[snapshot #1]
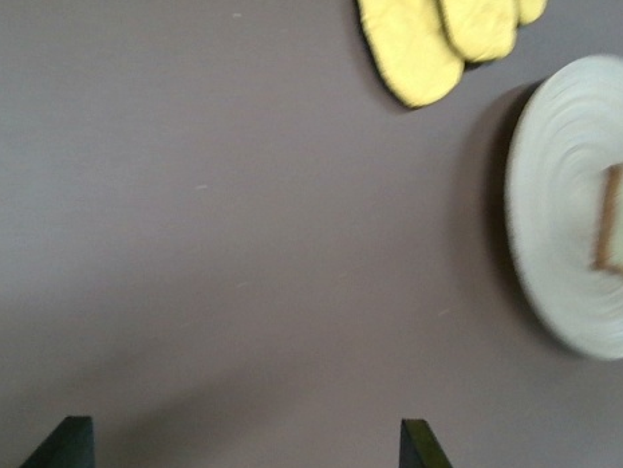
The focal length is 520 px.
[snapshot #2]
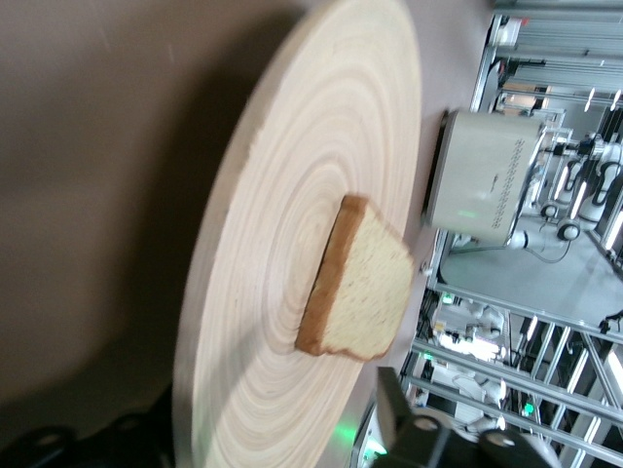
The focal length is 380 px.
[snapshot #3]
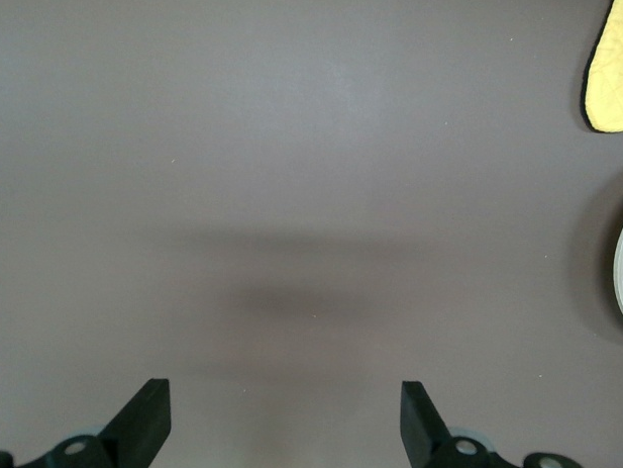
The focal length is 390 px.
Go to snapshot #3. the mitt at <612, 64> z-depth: 0.496 metres
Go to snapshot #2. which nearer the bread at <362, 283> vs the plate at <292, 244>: the plate
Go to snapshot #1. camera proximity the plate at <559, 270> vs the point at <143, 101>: the point at <143, 101>
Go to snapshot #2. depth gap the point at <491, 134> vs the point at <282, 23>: 0.514 metres
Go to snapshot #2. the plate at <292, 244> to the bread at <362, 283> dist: 0.080 metres
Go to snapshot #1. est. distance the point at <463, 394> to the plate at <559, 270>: 0.161 metres
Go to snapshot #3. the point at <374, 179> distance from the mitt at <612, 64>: 0.330 metres
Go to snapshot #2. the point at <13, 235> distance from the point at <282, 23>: 0.142 metres
